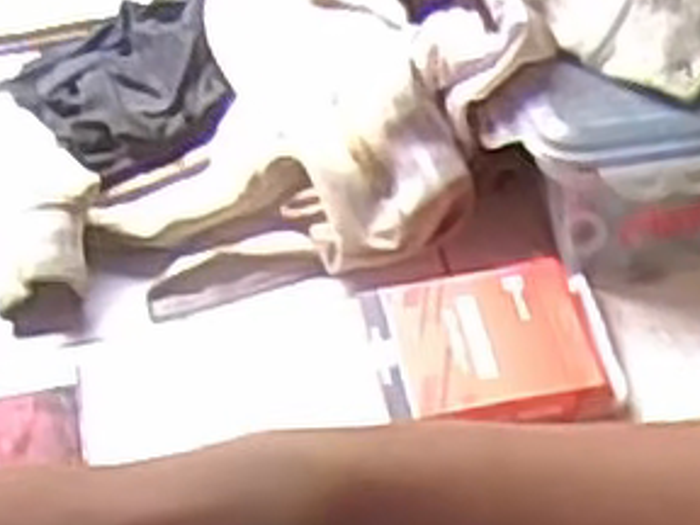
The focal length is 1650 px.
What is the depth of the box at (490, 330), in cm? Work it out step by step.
Edge pixels: (365, 337), (606, 337)
Real size ≈ 16.8 cm
Size in the image = 606 − 365 = 241 px
Depth = focal length × real size / size in the image = 1650 × 16.8 / 241 = 115.0 cm
